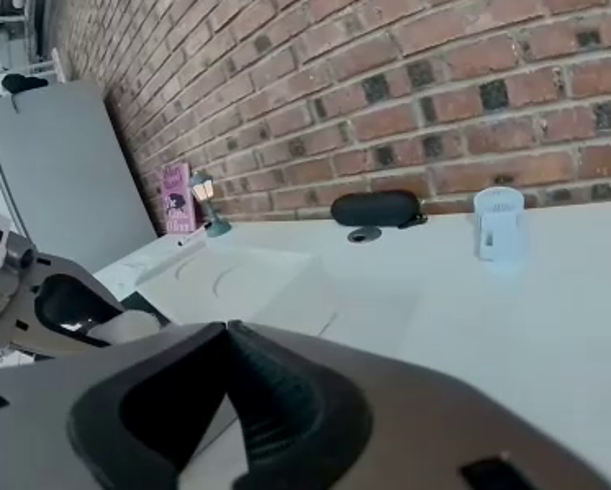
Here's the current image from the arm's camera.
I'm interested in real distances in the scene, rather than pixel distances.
How much is the distance from the spot at x=348, y=287 to the spot at x=35, y=195? Answer in a sentence. -> It's about 1.03m.
Along the viewing direction, how far away is the spot at x=200, y=167? Tell me briefly. -> Somewhere near 0.70m.
In this picture, how far from the camera is the spot at x=239, y=74? Answer in a sentence. -> It's roughly 0.47m from the lens.
I need to know which of the spot at x=348, y=287 and the spot at x=185, y=56 is farther from the camera. Answer in a sentence. -> The spot at x=185, y=56 is the farther one.
